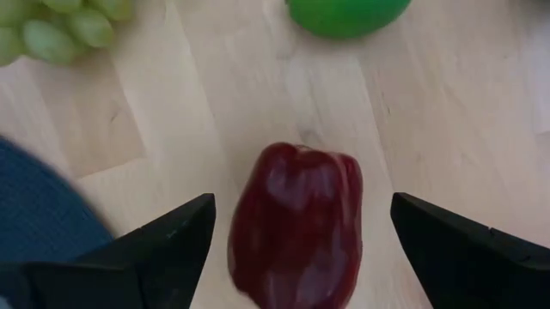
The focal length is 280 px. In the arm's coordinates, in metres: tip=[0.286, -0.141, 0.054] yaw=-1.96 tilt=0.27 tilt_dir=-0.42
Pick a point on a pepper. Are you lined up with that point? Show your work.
Pepper: at (295, 244)
Where the gripper would land: (298, 192)
Error right in the image ≈ -0.002 m
Error up in the image ≈ -0.022 m
Image right, in the arm's axes = (cos(yaw), sin(yaw)) = (cos(-1.96), sin(-1.96)) = (-0.379, -0.925)
Image up, in the arm's axes = (-sin(yaw), cos(yaw)) = (0.925, -0.379)
Move = error right × image right + error up × image up = -0.002 × (-0.379, -0.925) + (-0.022) × (0.925, -0.379) = (-0.020, 0.010) m
Goal = tip + move = (0.286, -0.141) + (-0.020, 0.010) = (0.266, -0.131) m
Length of the move = √((-0.020)² + 0.010²) = 0.022 m
Lined up (within 0.02 m)? 0.022 ≥ 0.02, so no
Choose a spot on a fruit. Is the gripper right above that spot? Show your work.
Fruit: at (335, 18)
Where the gripper would land: (298, 192)
Error right in the image ≈ 0.018 m
Error up in the image ≈ 0.082 m
Image right, in the arm's axes = (cos(yaw), sin(yaw)) = (cos(-1.96), sin(-1.96)) = (-0.379, -0.925)
Image up, in the arm's axes = (-sin(yaw), cos(yaw)) = (0.925, -0.379)
Move = error right × image right + error up × image up = 0.018 × (-0.379, -0.925) + 0.082 × (0.925, -0.379) = (0.069, -0.048) m
Goal = tip + move = (0.286, -0.141) + (0.069, -0.048) = (0.355, -0.189) m
Length of the move = √(0.069² + (-0.048)²) = 0.084 m
Lined up (within 0.02 m)? 0.084 ≥ 0.02, so no
